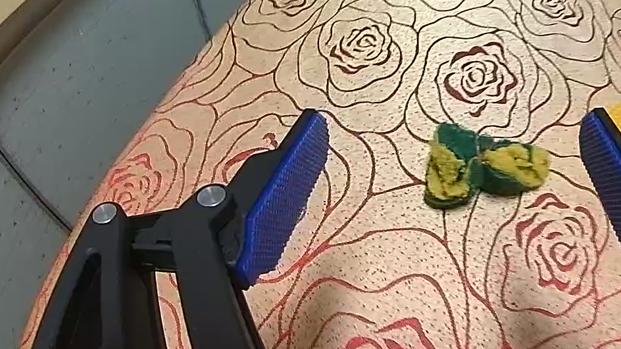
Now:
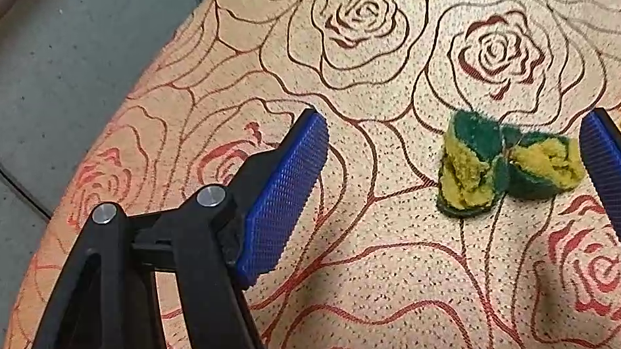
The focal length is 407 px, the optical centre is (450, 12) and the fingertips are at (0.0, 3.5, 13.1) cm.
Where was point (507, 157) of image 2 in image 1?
[480, 159]
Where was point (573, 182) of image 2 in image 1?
[537, 181]
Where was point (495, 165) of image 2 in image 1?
[471, 165]
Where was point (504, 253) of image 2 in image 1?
[478, 237]
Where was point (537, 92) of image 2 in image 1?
[510, 110]
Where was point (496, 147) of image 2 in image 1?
[472, 151]
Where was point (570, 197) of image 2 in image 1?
[535, 194]
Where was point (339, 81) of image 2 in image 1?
[343, 100]
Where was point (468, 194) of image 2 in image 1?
[448, 187]
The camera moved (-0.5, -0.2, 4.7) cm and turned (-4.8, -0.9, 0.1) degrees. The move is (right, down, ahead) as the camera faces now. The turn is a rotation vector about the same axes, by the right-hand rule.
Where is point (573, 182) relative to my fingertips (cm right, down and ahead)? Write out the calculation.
Same point in image 1: (537, 181)
Lens distortion: large, but it mostly cancels out here
With the camera's turn undone = (537, 181) rotated by (4.8, 0.9, -0.1) degrees = (541, 143)
Parallax in y = 143 - 182 = -39 px
Pixels from centre = 143 - 12 = 131 px
Depth = (focal length * move down - pixels from centre * move ahead) / parallax = (407 * (-0.2) - 131 * 4.7) / (-39) = (-81.4 - 615.7) / (-39) = -697.1 / (-39) = 17.9 cm
Right of the camera: about 6.0 cm
Down from the camera: about 8.2 cm
Offset = (right, down, depth) - fingertips = (6.0, 8.2, 17.9) - (0.0, 3.5, 13.1) = (6.0, 4.7, 4.8) cm
Between the fingers? no
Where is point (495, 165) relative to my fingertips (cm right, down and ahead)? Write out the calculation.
Same point in image 1: (471, 165)
Lens distortion: small
With the camera's turn undone = (471, 165) rotated by (4.8, 0.9, -0.1) degrees = (477, 127)
Parallax in y = 127 - 165 = -38 px
Pixels from centre = 127 - 12 = 115 px
Depth = (focal length * move down - pixels from centre * move ahead) / parallax = (407 * (-0.2) - 115 * 4.7) / (-38) = (-81.4 - 540.5) / (-38) = -621.9 / (-38) = 16.4 cm
Right of the camera: about 1.9 cm
Down from the camera: about 6.5 cm
Offset = (right, down, depth) - fingertips = (1.9, 6.5, 16.4) - (0.0, 3.5, 13.1) = (1.9, 3.0, 3.3) cm
Between the fingers? no
